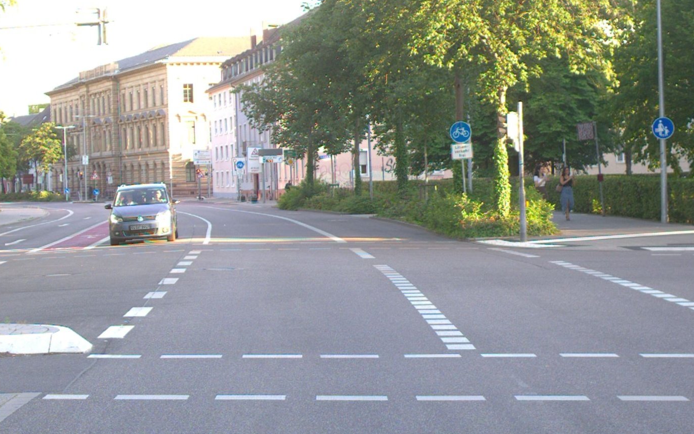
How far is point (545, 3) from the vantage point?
42.2 m

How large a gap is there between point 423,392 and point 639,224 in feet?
116

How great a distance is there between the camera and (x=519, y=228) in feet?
143

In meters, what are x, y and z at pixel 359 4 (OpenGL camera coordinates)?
(0.33, 5.29, -43.07)

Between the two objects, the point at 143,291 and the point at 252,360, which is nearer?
the point at 252,360

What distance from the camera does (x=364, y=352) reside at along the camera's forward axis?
51.7 feet

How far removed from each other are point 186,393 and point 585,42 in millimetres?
31692

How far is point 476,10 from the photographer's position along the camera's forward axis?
136 feet

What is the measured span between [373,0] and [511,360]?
36.6m

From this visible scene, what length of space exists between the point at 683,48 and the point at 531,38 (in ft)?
34.8

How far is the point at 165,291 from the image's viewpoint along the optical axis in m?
24.1

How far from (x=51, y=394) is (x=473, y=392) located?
120 inches

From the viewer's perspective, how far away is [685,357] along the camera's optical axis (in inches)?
596

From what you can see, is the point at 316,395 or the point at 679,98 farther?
the point at 679,98

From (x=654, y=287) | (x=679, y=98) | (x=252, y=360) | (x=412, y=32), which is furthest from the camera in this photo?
(x=679, y=98)

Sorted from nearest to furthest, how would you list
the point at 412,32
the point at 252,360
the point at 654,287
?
the point at 252,360 → the point at 654,287 → the point at 412,32

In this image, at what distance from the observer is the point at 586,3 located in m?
41.2

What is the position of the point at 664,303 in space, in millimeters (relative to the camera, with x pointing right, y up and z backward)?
(3898, -1058, -21282)

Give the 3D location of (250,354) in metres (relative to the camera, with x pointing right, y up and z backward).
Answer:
(-0.86, -1.23, -15.44)

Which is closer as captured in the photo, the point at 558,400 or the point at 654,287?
the point at 558,400

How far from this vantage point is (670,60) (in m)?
54.2

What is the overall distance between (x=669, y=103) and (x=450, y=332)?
119 feet

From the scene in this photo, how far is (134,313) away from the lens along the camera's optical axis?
20.5 m
